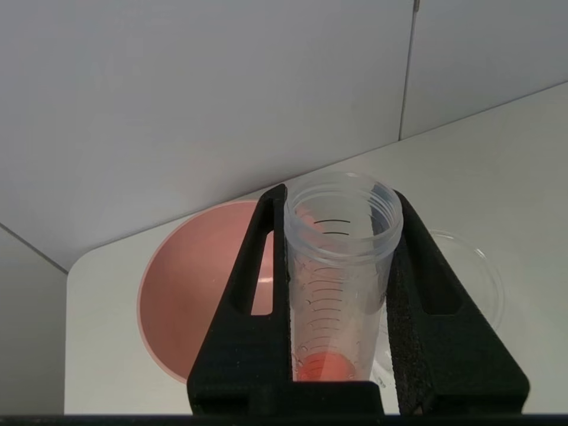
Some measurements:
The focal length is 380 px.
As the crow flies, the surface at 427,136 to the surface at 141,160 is 0.307 m.
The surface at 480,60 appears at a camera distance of 0.377 m.
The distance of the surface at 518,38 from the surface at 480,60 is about 0.041 m.
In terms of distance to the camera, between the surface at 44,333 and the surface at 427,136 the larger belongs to the surface at 44,333.
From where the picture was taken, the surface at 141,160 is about 0.344 m away.
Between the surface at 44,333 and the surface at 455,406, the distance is 0.578 m.
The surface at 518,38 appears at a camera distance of 0.370 m.
